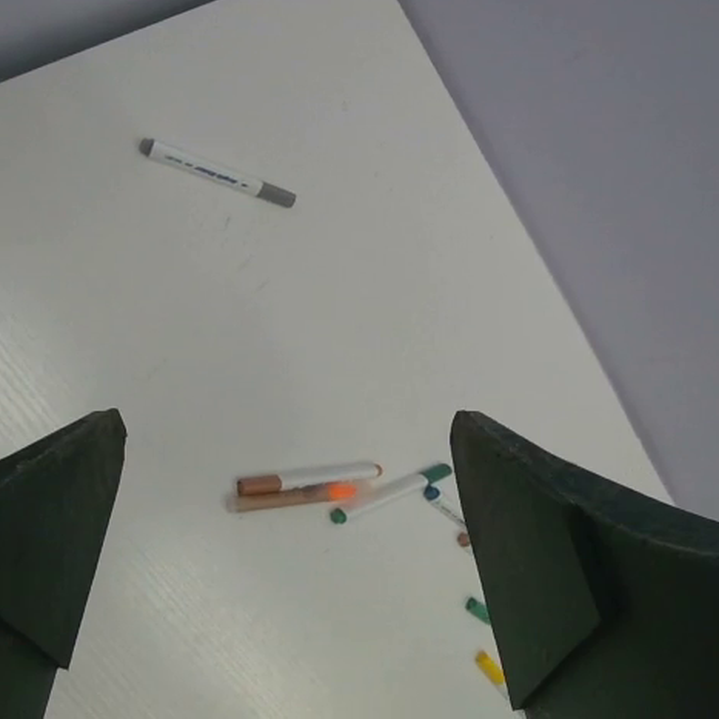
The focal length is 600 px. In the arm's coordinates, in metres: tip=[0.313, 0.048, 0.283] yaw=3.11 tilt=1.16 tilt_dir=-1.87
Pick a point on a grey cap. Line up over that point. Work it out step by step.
Grey cap: at (273, 194)
Spot straight below the gripper: (76, 456)
Gap right in the image ≈ 0.131 m
Gap up in the image ≈ 0.204 m
Image right, in the arm's axes = (cos(yaw), sin(yaw)) = (cos(3.11), sin(3.11)) = (-1.000, 0.032)
Image up, in the arm's axes = (-sin(yaw), cos(yaw)) = (-0.032, -1.000)
Move = gap right × image right + gap up × image up = 0.131 × (-1.000, 0.032) + 0.204 × (-0.032, -1.000) = (-0.138, -0.200) m
Target = tip + move = (0.313, 0.048) + (-0.138, -0.200) = (0.175, -0.152) m
Distance to move = √((-0.138)² + (-0.200)²) = 0.243 m
Already lined up (within 0.02 m)? 0.243 ≥ 0.02, so no
